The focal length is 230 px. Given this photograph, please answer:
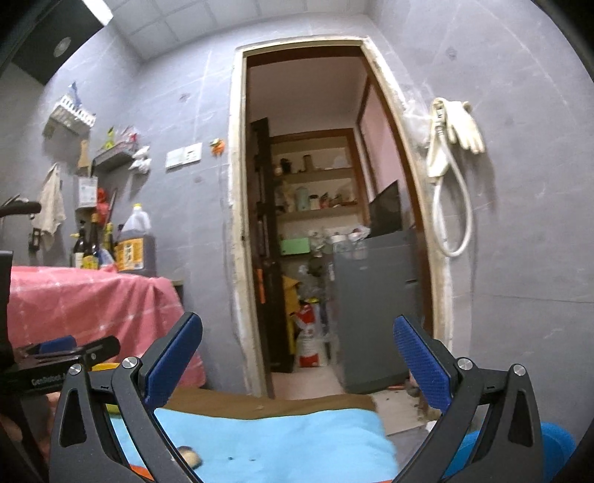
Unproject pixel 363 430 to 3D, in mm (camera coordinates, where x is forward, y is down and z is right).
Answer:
(196, 215, 81)

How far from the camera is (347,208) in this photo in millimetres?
2057

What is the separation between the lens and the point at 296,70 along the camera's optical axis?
53.19 inches

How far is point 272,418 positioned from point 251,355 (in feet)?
1.608

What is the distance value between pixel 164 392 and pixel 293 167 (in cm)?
225.4

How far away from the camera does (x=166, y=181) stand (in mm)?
809

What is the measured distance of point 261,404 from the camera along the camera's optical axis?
30.8 centimetres

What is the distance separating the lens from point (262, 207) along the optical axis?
1.632m

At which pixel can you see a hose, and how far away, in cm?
(468, 213), 58.7 cm

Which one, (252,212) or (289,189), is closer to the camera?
(252,212)

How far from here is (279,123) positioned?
2.020 m

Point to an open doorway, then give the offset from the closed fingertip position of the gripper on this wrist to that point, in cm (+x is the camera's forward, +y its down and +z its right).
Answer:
(327, 223), offset (196.3, -26.2, 30.0)

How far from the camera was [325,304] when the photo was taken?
1651 mm

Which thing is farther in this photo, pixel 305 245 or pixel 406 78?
pixel 305 245

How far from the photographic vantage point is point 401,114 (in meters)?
0.769

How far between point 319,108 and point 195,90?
1.381 meters

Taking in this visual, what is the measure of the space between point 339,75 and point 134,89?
1547 mm

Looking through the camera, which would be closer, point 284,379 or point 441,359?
point 441,359

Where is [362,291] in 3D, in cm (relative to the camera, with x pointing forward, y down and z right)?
(106.5, 21.2, 33.0)
